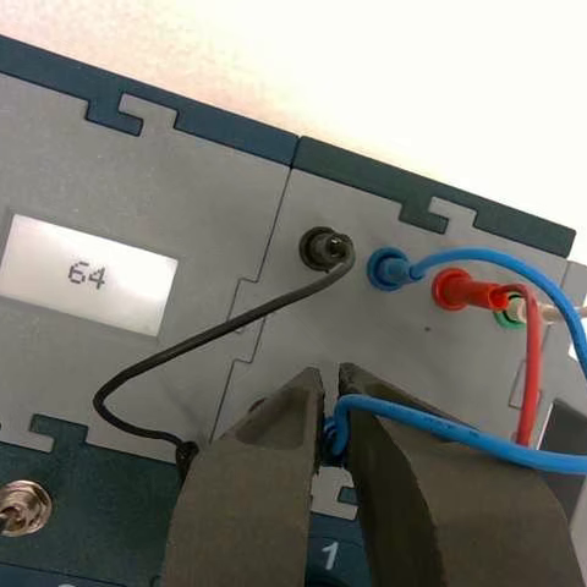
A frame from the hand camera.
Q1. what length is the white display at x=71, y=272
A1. Around 4.9 cm.

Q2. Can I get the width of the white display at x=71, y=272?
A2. Around 2.5 cm.

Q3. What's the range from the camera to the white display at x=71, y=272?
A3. Around 15.7 cm.

